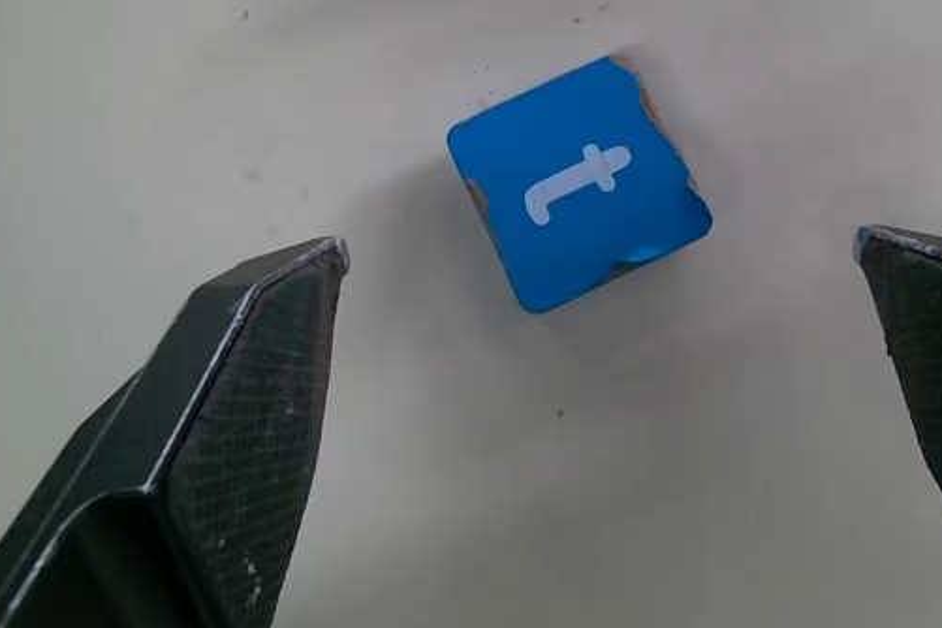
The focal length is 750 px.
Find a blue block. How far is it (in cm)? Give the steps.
Pixel: (576, 179)
Endpoints: (534, 89), (622, 272)
Apparent span = sqrt((622 - 534)**2 + (272 - 89)**2) = 203 px
Real span ~ 3.0 cm
Distance = focal length * real span / apparent span = 750 * 3.0 / 203 = 11.1 cm
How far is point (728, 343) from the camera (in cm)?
10.7
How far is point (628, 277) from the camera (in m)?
0.11
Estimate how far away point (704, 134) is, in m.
0.12
